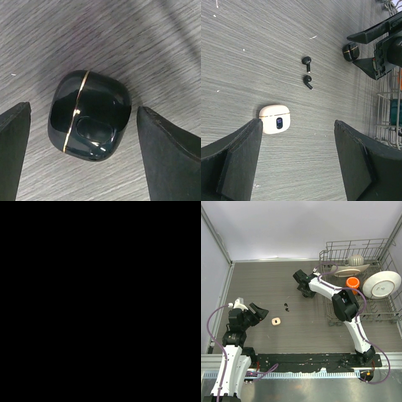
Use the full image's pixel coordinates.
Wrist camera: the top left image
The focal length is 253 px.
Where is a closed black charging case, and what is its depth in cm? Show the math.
Position in the image: (88, 114)
Edges: (52, 103), (125, 128)
Apparent size = √((125 − 52)² + (128 − 103)²) = 77 px
Real size ≈ 4.4 cm
Depth = focal length × real size / apparent size = 253 × 4.4 / 77 = 14.5 cm
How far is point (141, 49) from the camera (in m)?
0.142
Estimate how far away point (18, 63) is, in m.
0.159
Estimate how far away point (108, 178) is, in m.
0.174
